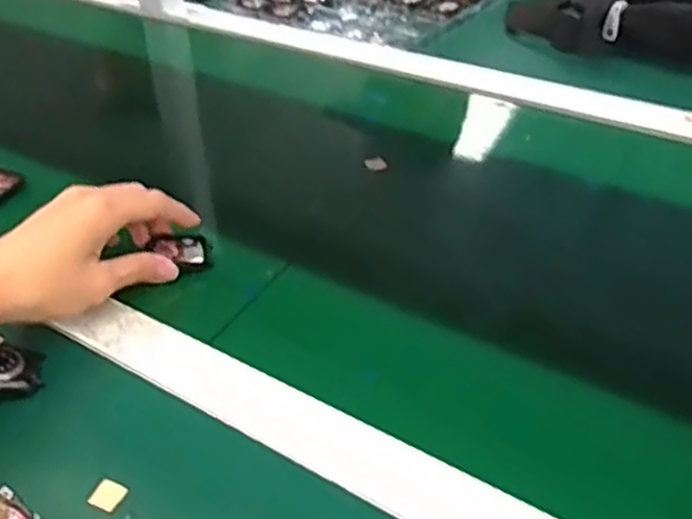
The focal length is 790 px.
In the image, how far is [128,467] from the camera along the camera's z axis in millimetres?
440

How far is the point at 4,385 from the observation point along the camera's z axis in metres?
0.477

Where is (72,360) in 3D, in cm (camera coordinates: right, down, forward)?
(-17.5, 6.4, 50.0)

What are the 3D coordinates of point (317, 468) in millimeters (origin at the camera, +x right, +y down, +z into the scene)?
(-17, 112, 442)

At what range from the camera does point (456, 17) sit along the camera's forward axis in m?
0.910

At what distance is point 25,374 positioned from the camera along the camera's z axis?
48.3 cm

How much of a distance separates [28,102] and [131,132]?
26.0 cm

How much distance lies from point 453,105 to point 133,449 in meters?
0.989

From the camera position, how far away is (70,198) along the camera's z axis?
51.0cm

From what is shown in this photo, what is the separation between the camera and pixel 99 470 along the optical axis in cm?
43.8

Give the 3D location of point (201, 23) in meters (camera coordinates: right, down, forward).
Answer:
(-0.174, -0.284, 0.923)

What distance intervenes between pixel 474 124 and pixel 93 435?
1.016m

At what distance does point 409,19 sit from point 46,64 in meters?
1.001

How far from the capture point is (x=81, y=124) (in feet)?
5.277

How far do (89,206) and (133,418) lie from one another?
0.141m

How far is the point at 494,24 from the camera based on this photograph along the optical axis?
0.903m

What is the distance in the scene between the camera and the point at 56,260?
1.595ft

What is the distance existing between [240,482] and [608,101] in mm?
517
